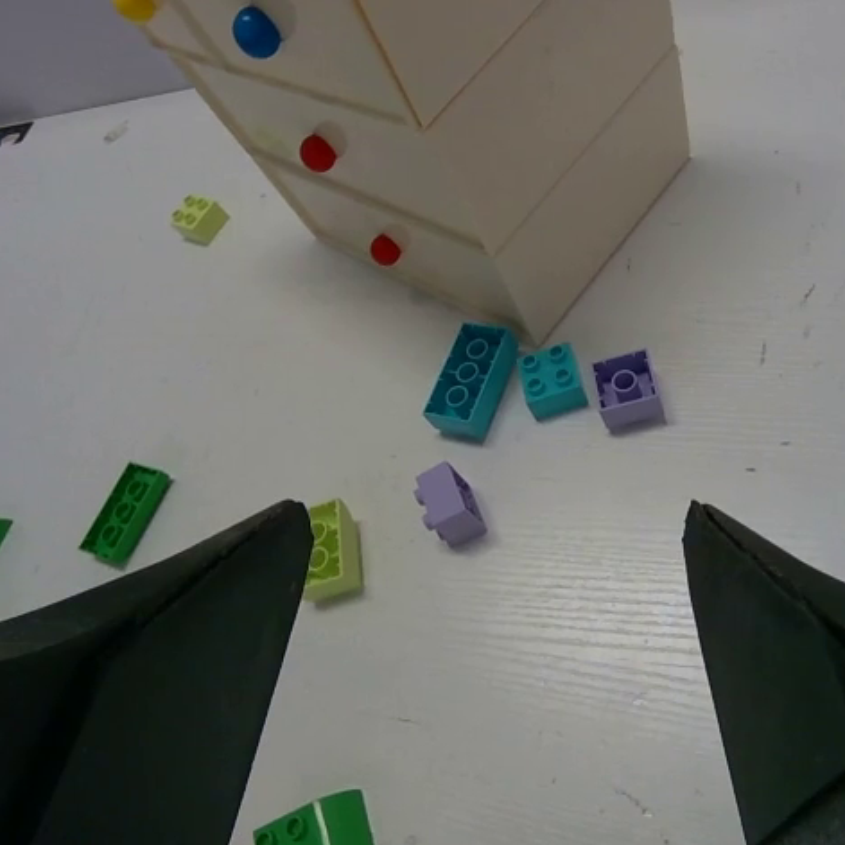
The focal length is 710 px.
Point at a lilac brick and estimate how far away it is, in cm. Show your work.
Position in the image: (447, 501)
Opposite edges: (430, 469), (464, 543)
Size in pixels = √((464 − 430)² + (543 − 469)²) = 81 px
True size ≈ 4.3 cm
Depth = focal length × true size ÷ size in pixels = 710 × 4.3 ÷ 81 = 37.7 cm
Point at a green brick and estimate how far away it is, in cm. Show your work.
Position in the image: (121, 524)
Opposite edges: (100, 558), (153, 469)
Size in pixels = √((153 − 100)² + (558 − 469)²) = 104 px
True size ≈ 6.4 cm
Depth = focal length × true size ÷ size in pixels = 710 × 6.4 ÷ 104 = 43.7 cm
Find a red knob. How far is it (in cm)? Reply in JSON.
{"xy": [316, 153], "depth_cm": 37.1}
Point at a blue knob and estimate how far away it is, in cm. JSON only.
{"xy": [257, 34], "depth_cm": 28.6}
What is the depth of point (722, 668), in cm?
12.5
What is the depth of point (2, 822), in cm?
6.6
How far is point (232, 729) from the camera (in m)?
0.112
